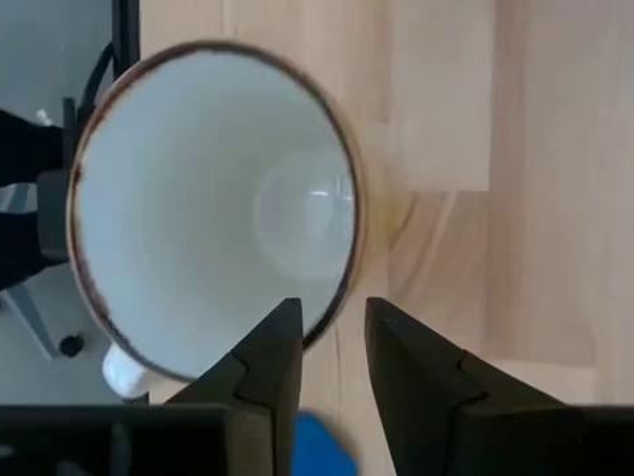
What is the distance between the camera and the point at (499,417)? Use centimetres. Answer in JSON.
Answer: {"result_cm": 5.1}
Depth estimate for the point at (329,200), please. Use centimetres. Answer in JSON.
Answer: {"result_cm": 21.4}
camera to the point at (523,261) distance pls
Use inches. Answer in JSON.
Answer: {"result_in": 7.9}
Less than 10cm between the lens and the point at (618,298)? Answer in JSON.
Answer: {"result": false}
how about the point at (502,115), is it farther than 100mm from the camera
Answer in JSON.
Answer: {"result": true}
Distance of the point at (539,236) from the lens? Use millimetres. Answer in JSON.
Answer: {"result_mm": 198}
